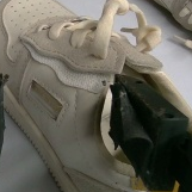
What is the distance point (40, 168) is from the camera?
149mm

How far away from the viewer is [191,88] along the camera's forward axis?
0.794ft

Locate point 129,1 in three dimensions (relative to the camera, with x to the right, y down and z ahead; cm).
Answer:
(3.3, -9.8, 27.9)

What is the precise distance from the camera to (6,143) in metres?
0.147

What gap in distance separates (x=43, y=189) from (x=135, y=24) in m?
0.182

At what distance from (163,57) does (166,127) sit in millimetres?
183

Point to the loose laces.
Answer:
(136, 35)

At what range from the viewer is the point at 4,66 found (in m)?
0.133

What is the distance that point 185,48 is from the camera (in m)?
0.270

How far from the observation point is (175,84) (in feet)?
0.778

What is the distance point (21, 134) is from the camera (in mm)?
154

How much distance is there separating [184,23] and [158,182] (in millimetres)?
220

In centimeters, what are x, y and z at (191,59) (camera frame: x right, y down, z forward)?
(8.6, -3.5, 26.6)

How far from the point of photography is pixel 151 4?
292mm
